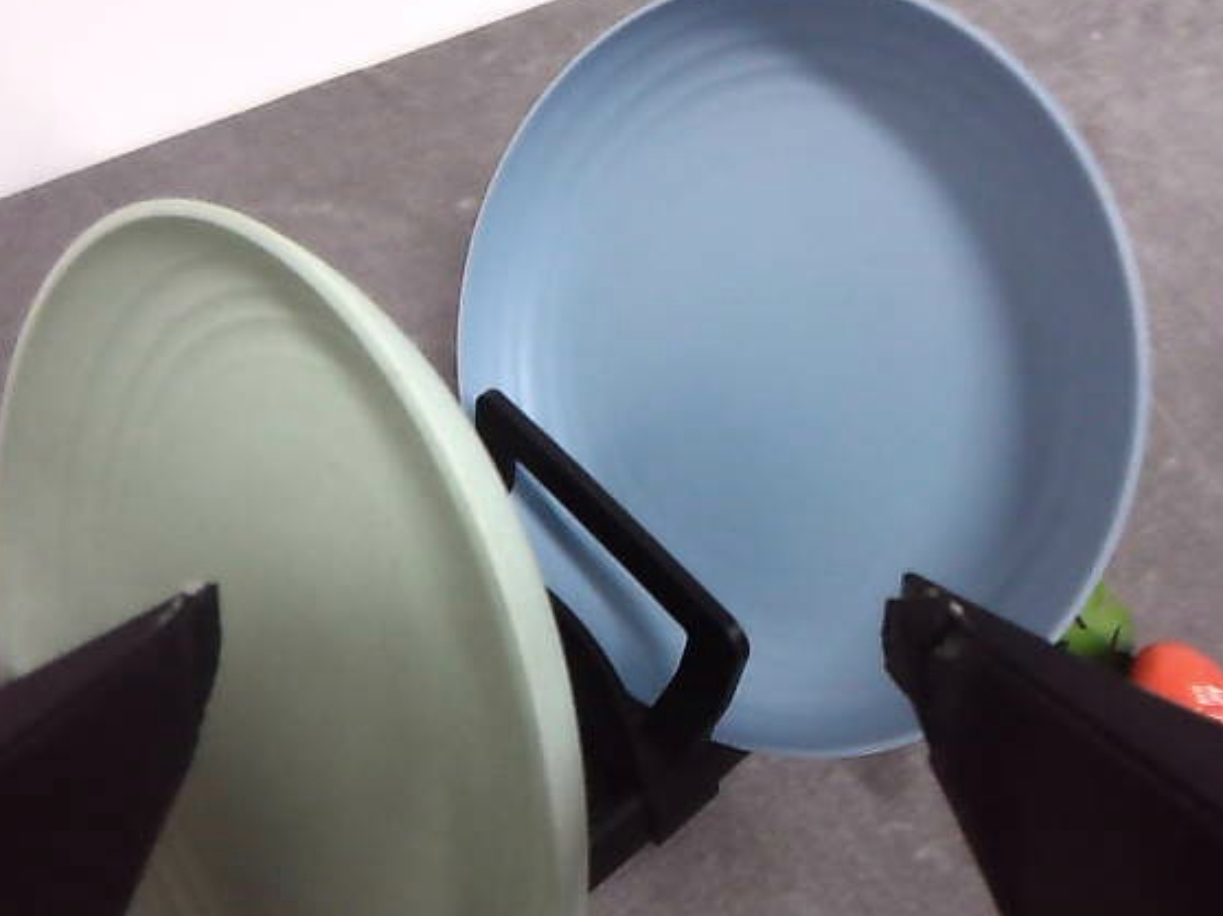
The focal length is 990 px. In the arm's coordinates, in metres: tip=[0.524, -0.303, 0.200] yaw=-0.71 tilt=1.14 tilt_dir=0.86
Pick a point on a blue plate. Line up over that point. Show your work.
Blue plate: pixel (807, 345)
Where the gripper would land: (559, 692)
Offset right in the image ~ 0.065 m
Offset up in the image ~ 0.125 m
Image right, in the arm's axes = (cos(yaw), sin(yaw)) = (cos(-0.71), sin(-0.71)) = (0.758, -0.652)
Image up, in the arm's axes = (-sin(yaw), cos(yaw)) = (0.652, 0.758)
Move = offset right * image right + offset up * image up = 0.065 * (0.758, -0.652) + 0.125 * (0.652, 0.758) = (0.131, 0.052) m
New position = tip + move = (0.524, -0.303) + (0.131, 0.052) = (0.655, -0.251) m
Length of the move = sqrt(0.131**2 + 0.052**2) = 0.141 m
Lined up before moving (within 0.02 m)? 0.141 >= 0.02, so no
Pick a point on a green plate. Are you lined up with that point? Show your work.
Green plate: pixel (261, 586)
Where the gripper would land: (559, 692)
Offset right in the image ~ -0.063 m
Offset up in the image ~ 0.045 m
Image right, in the arm's axes = (cos(yaw), sin(yaw)) = (cos(-0.71), sin(-0.71)) = (0.758, -0.652)
Image up, in the arm's axes = (-sin(yaw), cos(yaw)) = (0.652, 0.758)
Move = offset right * image right + offset up * image up = -0.063 * (0.758, -0.652) + 0.045 * (0.652, 0.758) = (-0.018, 0.075) m
New position = tip + move = (0.524, -0.303) + (-0.018, 0.075) = (0.506, -0.228) m
Length of the move = sqrt((-0.018)**2 + 0.075**2) = 0.077 m
Lined up (within 0.02 m)? 0.077 >= 0.02, so no
